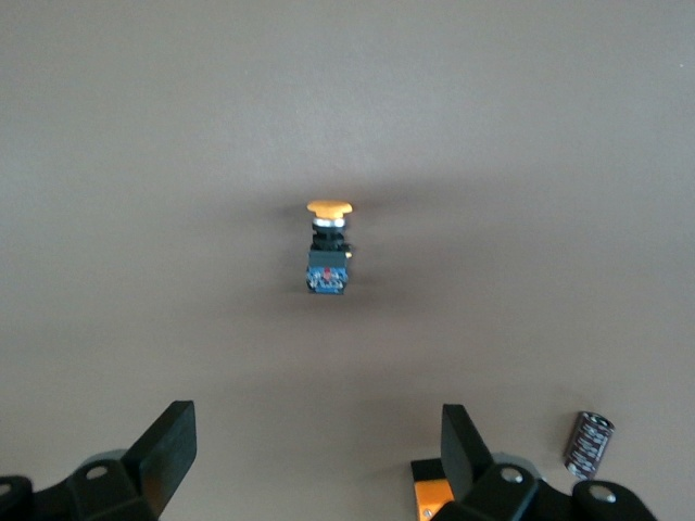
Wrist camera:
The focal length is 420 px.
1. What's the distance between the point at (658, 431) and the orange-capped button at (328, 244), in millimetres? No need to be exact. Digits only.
409
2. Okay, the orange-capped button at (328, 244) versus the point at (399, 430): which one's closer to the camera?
orange-capped button at (328, 244)
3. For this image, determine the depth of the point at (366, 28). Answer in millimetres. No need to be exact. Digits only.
352
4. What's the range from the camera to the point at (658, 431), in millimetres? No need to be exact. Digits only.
446
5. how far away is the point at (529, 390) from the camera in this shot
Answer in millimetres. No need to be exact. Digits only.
434
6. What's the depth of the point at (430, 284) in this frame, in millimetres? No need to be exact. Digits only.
406
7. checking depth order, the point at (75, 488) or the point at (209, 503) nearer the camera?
point at (75, 488)
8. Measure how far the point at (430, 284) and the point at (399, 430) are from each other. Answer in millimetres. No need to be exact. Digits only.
163
